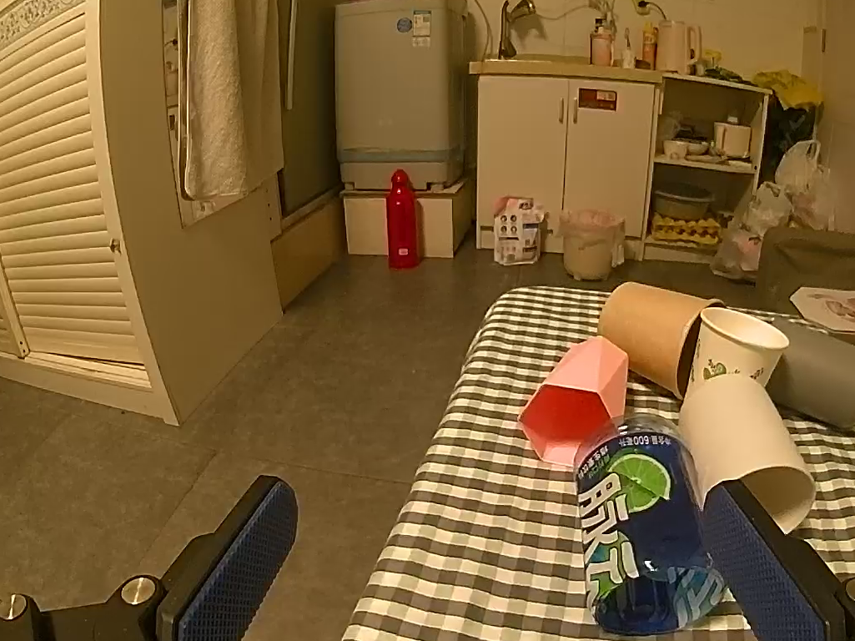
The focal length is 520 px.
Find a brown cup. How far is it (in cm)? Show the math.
Location: (649, 322)
Edge pixels: (634, 372), (668, 291)
Apparent span = sqrt((668 - 634)^2 + (372 - 291)^2) = 88 px
Actual span: about 7.2 cm
Distance = focal length * actual span / apparent span = 520 * 7.2 / 88 = 42.5 cm
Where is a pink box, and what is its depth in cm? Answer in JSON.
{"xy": [580, 398], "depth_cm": 31.8}
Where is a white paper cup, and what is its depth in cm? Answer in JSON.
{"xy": [736, 341], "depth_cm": 32.4}
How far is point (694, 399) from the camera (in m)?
0.323
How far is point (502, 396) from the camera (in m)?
0.411
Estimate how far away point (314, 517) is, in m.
0.916
